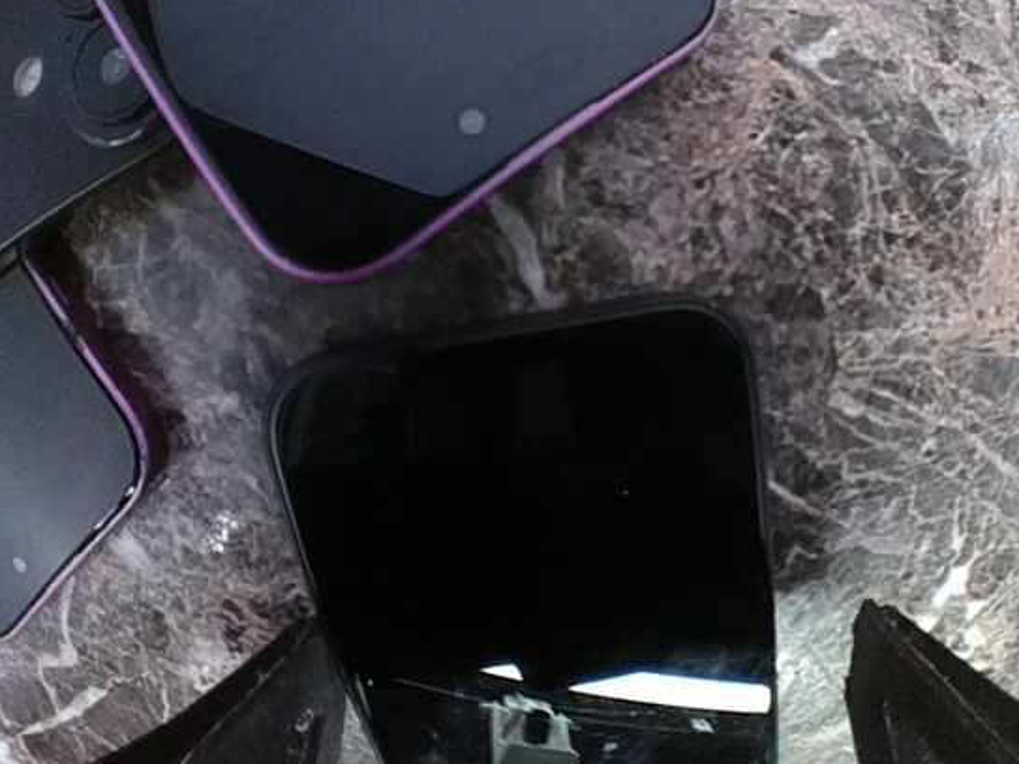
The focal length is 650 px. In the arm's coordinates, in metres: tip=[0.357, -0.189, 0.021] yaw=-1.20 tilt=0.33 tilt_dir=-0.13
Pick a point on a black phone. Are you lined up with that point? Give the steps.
Black phone: pixel (526, 496)
Spot straight below the gripper: (594, 644)
Gap right in the image ≈ -0.010 m
Gap up in the image ≈ 0.027 m
Image right, in the arm's axes = (cos(yaw), sin(yaw)) = (cos(-1.20), sin(-1.20)) = (0.362, -0.932)
Image up, in the arm's axes = (-sin(yaw), cos(yaw)) = (0.932, 0.362)
Move = gap right × image right + gap up × image up = -0.010 × (0.362, -0.932) + 0.027 × (0.932, 0.362) = (0.022, 0.019) m
Target = tip + move = (0.357, -0.189) + (0.022, 0.019) = (0.379, -0.170) m
Distance to move = √(0.022² + 0.019²) = 0.029 m
Lined up (within 0.02 m)? 0.029 ≥ 0.02, so no
